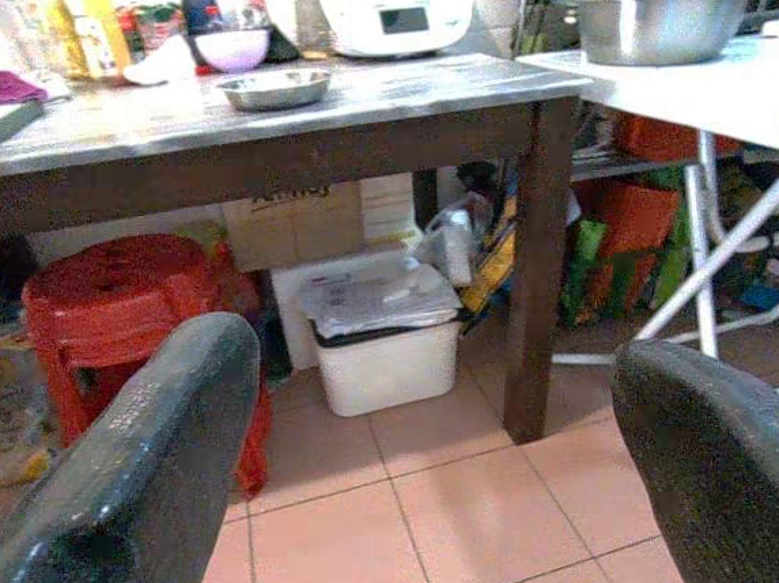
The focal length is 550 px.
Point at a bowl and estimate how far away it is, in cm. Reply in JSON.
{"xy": [234, 52], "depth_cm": 103.3}
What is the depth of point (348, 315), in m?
1.131
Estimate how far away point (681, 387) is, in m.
0.080
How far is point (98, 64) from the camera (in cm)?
102.9
